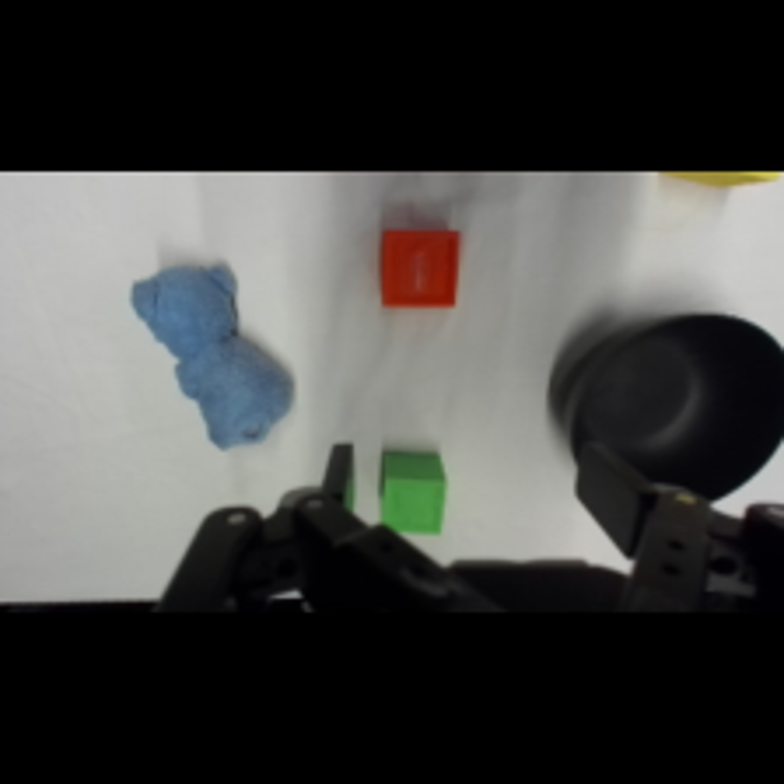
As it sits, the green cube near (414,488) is 5.2 centimetres tall.
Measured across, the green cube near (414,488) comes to 5.6 centimetres.
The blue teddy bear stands 6.6 centimetres high.
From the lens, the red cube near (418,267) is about 31.2 centimetres away.
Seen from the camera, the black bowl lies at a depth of 39.0 centimetres.
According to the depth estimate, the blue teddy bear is 33.8 centimetres from the camera.
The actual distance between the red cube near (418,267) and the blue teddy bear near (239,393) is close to 17.1 centimetres.
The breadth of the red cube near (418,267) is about 5.4 centimetres.
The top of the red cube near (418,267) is 5.3 centimetres above the table.
